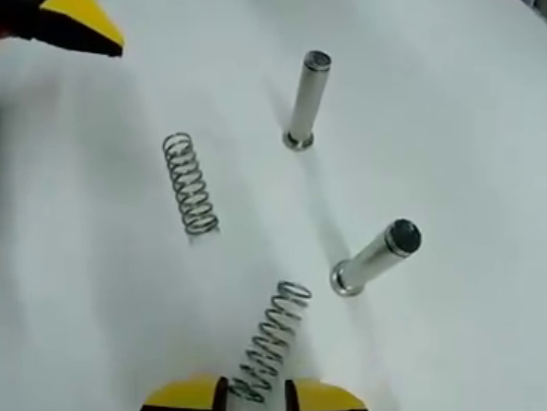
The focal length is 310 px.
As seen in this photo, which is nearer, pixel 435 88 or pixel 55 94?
pixel 55 94

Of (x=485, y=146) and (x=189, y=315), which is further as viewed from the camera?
(x=485, y=146)

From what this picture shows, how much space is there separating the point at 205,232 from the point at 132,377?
0.074 metres

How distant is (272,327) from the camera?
0.415 ft

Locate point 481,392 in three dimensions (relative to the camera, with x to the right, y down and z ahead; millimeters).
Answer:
(114, 93, 118)

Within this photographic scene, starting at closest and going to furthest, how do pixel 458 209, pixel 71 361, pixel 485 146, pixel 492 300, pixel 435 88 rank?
pixel 71 361 → pixel 492 300 → pixel 458 209 → pixel 485 146 → pixel 435 88

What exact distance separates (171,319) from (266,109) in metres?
0.128

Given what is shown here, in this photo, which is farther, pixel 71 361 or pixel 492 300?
pixel 492 300

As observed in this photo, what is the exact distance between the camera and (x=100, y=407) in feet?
0.330

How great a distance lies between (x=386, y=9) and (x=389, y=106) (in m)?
0.167

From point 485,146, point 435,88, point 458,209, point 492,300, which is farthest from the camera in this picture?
point 435,88

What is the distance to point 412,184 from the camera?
0.551 feet

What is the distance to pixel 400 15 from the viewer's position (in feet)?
0.889

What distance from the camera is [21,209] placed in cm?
13.8

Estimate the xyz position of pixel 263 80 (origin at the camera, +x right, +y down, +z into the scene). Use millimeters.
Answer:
(-6, -81, 193)

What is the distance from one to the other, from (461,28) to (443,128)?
0.224 meters

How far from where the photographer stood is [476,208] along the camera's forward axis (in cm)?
16.8

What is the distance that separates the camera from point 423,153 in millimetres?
180

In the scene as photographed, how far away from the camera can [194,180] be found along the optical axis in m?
0.155

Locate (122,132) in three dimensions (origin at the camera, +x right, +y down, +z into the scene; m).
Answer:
(-0.087, -0.045, 0.166)

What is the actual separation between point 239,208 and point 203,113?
66mm

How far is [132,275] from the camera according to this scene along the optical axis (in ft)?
0.426

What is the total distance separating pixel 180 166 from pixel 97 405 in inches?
4.90
